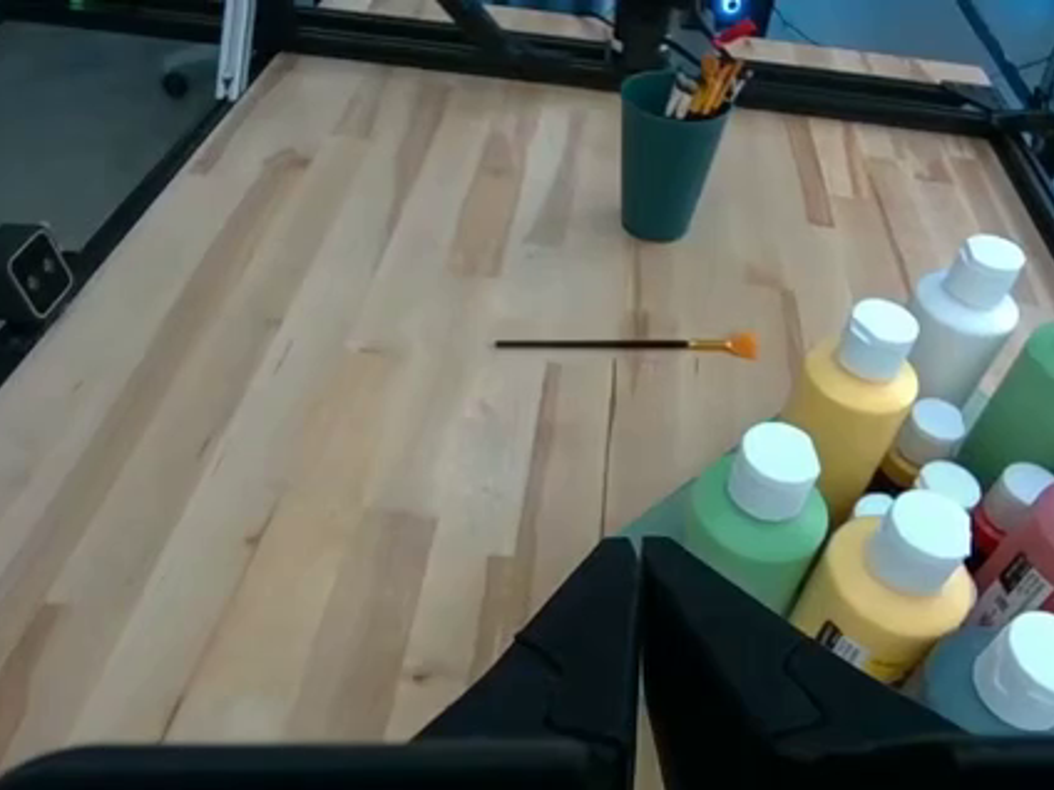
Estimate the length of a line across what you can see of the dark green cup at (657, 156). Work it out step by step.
Actual span: about 6.6 cm
Edge pixels: (622, 156), (714, 156)
Apparent span = 714 - 622 = 92 px
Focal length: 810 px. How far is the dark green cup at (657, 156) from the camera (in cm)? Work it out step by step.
Depth = focal length * actual span / apparent span = 810 * 6.6 / 92 = 58.1 cm
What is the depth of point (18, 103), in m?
2.285
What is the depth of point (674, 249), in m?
0.627
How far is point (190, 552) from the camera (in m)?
0.410
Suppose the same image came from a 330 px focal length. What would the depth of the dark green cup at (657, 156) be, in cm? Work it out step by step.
Depth = focal length * actual span / apparent span = 330 * 6.6 / 92 = 23.7 cm
